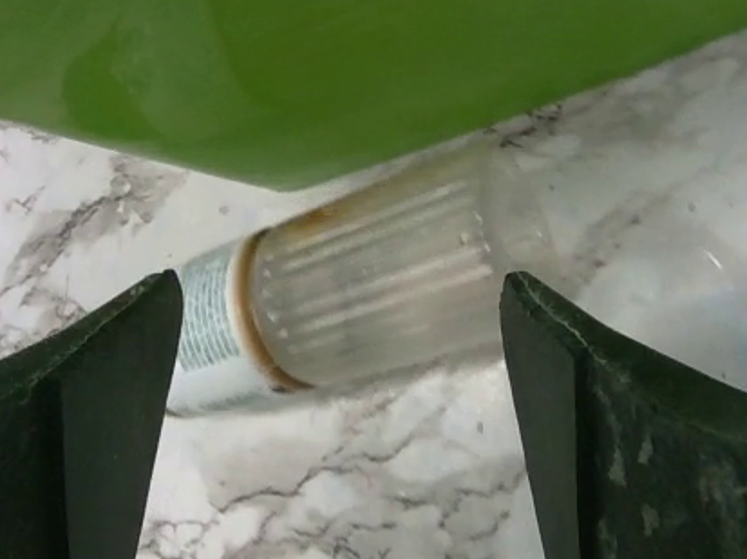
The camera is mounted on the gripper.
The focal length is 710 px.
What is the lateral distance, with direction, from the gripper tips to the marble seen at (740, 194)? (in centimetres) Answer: My estimate is 10.5 cm to the right.
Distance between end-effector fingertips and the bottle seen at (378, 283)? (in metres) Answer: I'd put it at 0.054 m.
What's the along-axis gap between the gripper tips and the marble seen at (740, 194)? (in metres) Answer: Approximately 0.039 m.
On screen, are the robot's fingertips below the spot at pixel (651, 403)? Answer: No.
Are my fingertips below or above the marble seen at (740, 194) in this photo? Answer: The fingertips appear below the marble seen at (740, 194) in the photo.
